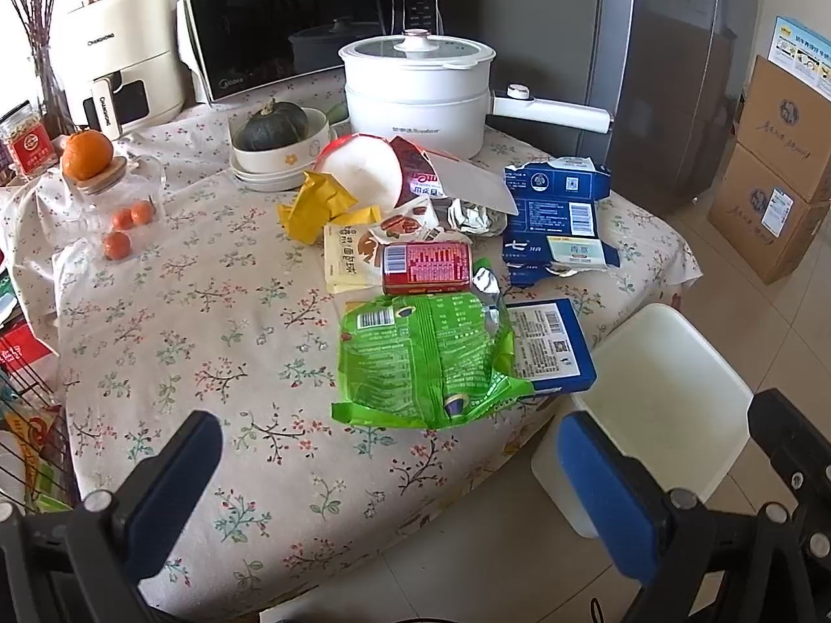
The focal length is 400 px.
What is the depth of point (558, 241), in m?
0.443
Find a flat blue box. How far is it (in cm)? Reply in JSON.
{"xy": [548, 346], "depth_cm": 32.3}
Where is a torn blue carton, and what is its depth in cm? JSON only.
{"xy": [561, 219], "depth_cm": 45.4}
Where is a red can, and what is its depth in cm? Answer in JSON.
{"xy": [428, 276], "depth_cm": 37.1}
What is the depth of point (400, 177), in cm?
44.9
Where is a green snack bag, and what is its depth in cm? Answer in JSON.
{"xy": [425, 362], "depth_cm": 31.6}
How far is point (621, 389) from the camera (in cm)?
54.6
